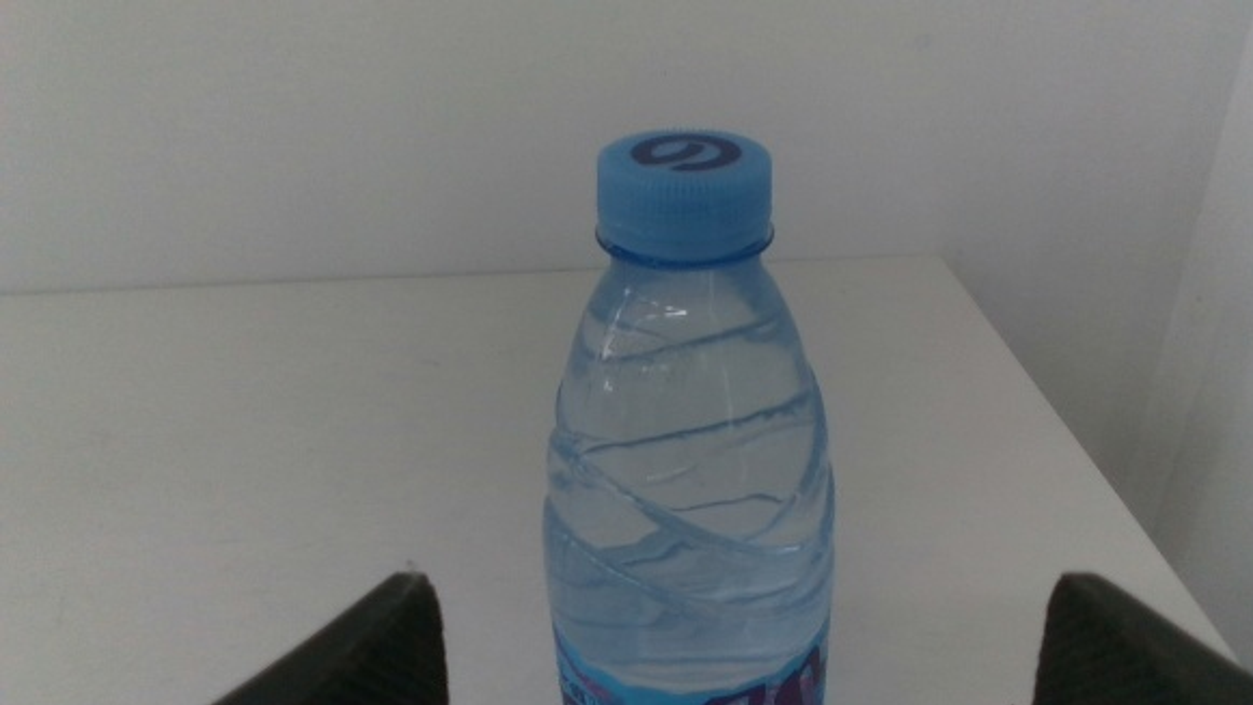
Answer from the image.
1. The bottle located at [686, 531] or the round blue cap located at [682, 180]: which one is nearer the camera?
round blue cap
